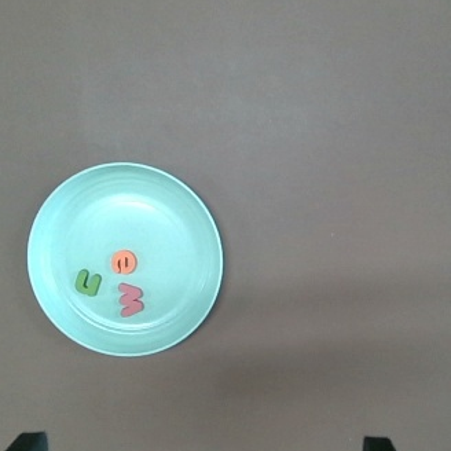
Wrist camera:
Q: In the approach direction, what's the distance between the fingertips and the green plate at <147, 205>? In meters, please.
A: ~0.398 m
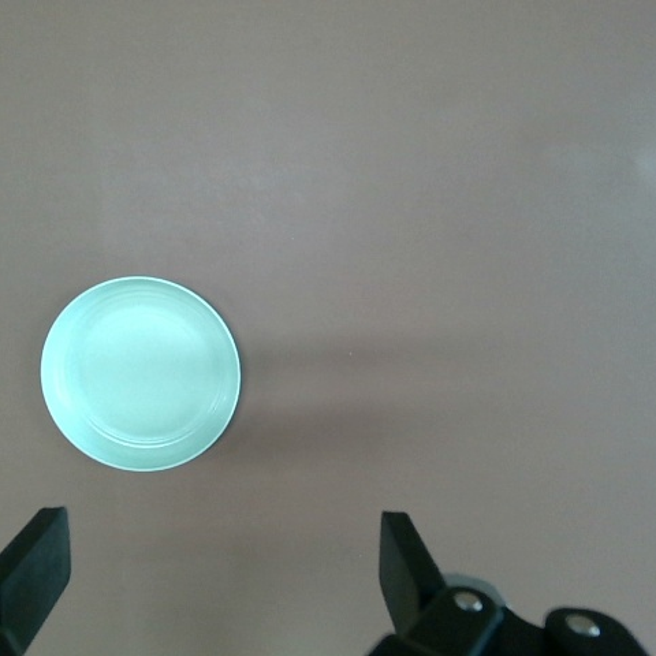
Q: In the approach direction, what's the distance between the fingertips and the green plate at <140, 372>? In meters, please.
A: ~0.383 m
